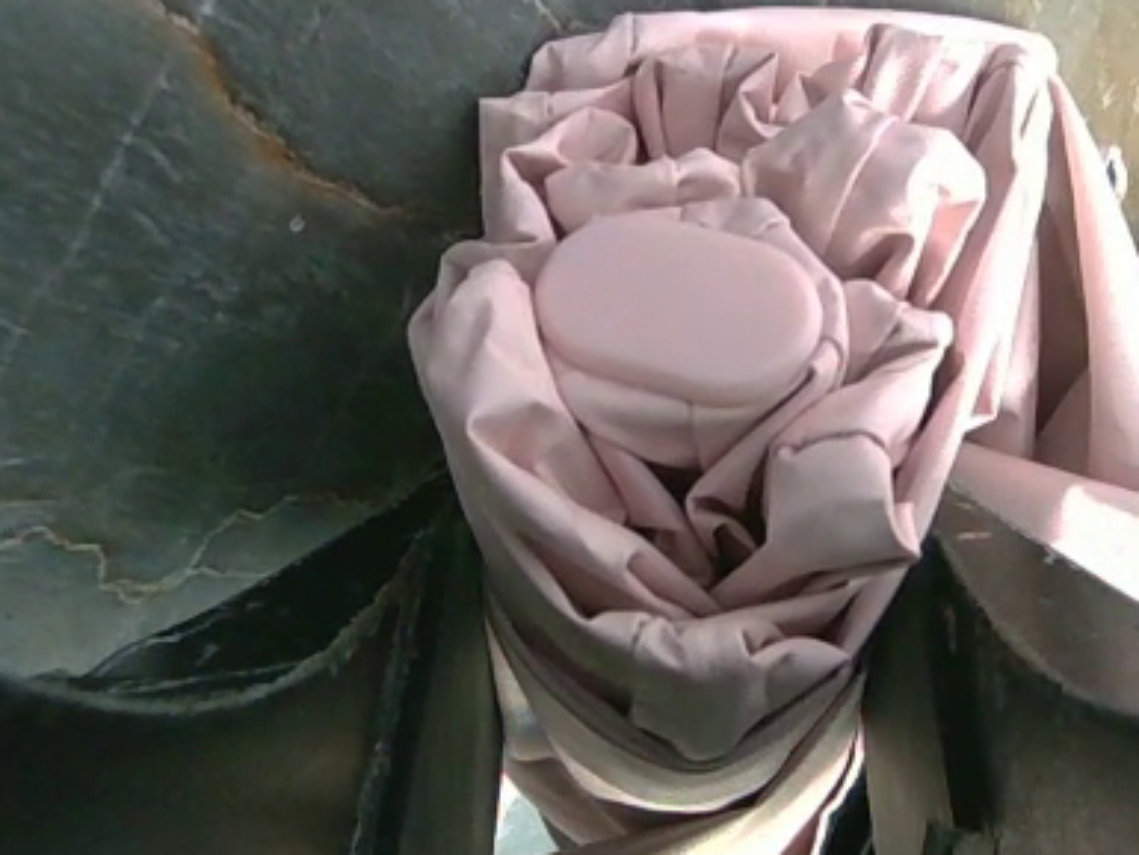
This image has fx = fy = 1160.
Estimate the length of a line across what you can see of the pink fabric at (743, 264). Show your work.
Physical span: about 6.3 cm
Opposite edges: (642, 16), (883, 605)
Span in pixels = sqrt((883 - 642)^2 + (605 - 16)^2) = 636 px
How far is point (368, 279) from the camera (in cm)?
11.4
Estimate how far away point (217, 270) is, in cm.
9.7
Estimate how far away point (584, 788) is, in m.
0.11
